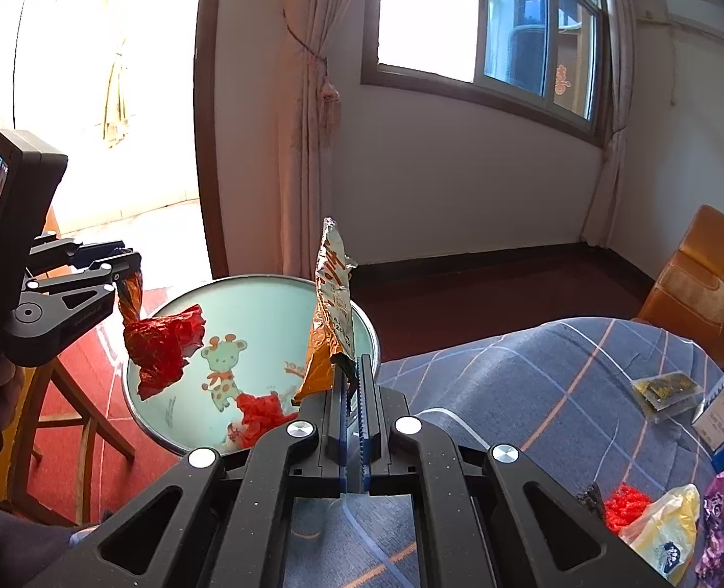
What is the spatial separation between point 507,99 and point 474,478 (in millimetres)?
1599

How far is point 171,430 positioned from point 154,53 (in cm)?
260.2

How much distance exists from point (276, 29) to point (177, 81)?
1.646 meters

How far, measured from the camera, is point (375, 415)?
0.087 meters

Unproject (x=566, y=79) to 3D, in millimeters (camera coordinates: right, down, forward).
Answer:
(1304, -1319, 1305)

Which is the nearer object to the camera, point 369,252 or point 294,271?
point 294,271

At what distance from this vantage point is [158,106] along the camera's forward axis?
1698 mm

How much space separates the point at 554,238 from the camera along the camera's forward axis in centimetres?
185.1

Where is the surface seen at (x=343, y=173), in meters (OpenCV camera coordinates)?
(-0.064, -0.444, 1.105)

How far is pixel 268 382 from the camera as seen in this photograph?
0.394 metres

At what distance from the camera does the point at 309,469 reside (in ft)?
0.220

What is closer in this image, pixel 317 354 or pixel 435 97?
pixel 317 354

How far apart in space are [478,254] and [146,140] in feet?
8.211

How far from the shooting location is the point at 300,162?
35.15 inches

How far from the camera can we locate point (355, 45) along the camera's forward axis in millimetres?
826

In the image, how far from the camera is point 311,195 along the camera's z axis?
3.128 feet

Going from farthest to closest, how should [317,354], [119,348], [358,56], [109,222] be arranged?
[109,222], [119,348], [358,56], [317,354]

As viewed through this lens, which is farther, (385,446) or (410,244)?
(410,244)

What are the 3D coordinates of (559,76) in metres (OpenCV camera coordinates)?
(1.221, -1.292, 1.275)

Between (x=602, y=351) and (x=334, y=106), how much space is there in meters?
0.904

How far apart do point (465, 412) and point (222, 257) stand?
42.94 inches

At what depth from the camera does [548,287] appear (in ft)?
5.306

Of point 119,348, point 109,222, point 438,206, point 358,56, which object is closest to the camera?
point 358,56
